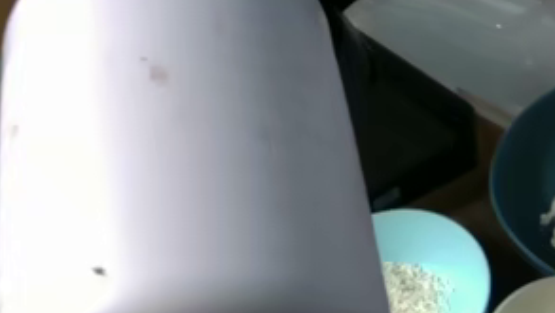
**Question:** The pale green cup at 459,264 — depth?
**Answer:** ~373 millimetres.

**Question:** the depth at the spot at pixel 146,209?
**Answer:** ~87 millimetres.

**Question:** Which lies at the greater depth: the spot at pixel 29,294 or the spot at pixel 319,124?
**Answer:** The spot at pixel 319,124.

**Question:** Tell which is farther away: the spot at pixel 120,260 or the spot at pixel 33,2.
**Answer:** The spot at pixel 33,2.

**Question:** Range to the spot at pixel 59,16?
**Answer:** ~111 millimetres.

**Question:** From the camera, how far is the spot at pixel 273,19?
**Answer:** ~114 millimetres.

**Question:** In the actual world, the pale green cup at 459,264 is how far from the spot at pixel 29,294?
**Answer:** ~324 millimetres.

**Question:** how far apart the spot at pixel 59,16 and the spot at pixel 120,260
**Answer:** ~52 millimetres.

